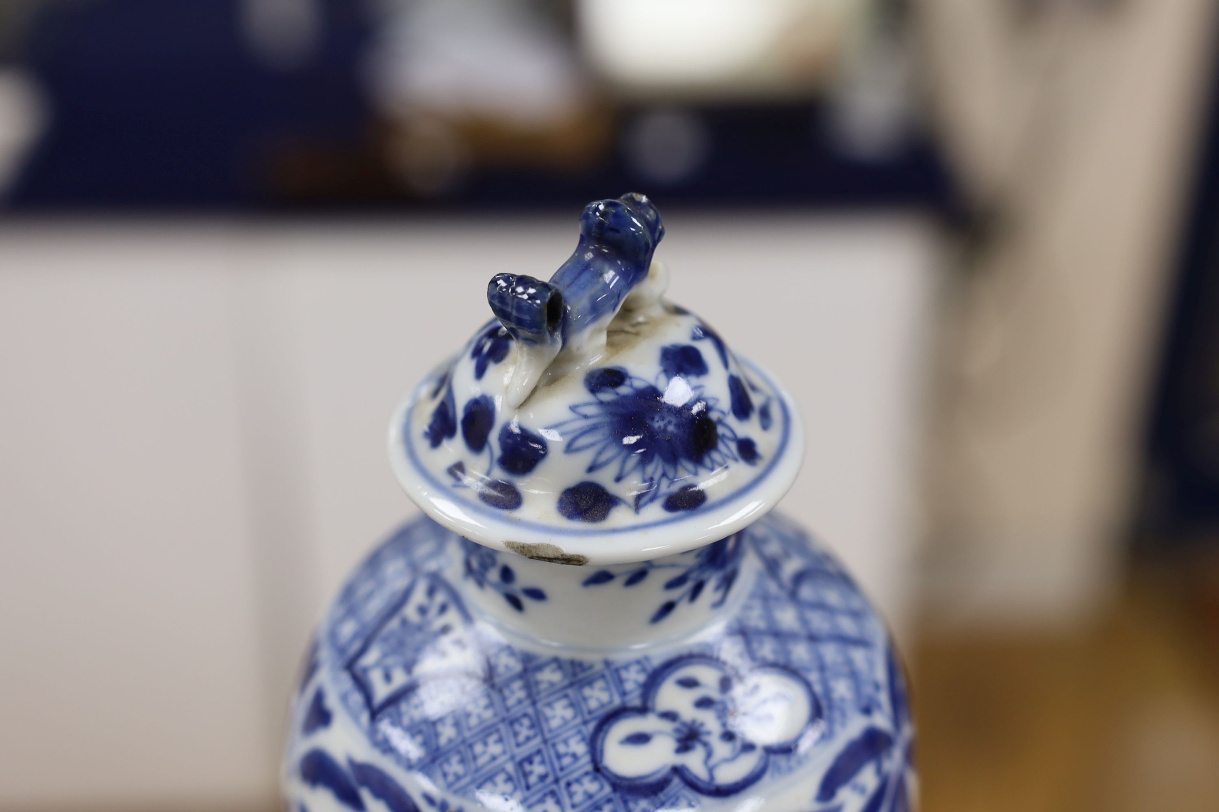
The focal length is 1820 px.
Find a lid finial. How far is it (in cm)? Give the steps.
Position in the image: (577, 292)
Edge pixels: (506, 400), (650, 202)
Size in the image = √((650 − 506)² + (400 − 202)²) = 245 px
Real size ≈ 4.7 cm
Depth = focal length × real size / size in the image = 1820 × 4.7 / 245 = 34.9 cm
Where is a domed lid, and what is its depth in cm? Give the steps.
Position in the image: (595, 413)
Edge pixels: (390, 427), (789, 402)
Size in the image = √((789 − 390)² + (427 − 402)²) = 400 px
Real size ≈ 7.9 cm
Depth = focal length × real size / size in the image = 1820 × 7.9 / 400 = 35.9 cm
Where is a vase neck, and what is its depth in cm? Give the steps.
Position in the image: (604, 595)
Edge pixels: (465, 595), (740, 590)
Size in the image = √((740 − 465)² + (595 − 590)²) = 275 px
Real size ≈ 5.7 cm
Depth = focal length × real size / size in the image = 1820 × 5.7 / 275 = 37.7 cm
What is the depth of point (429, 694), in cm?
38.0
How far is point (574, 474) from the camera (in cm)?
35.7
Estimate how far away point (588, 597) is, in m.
0.376
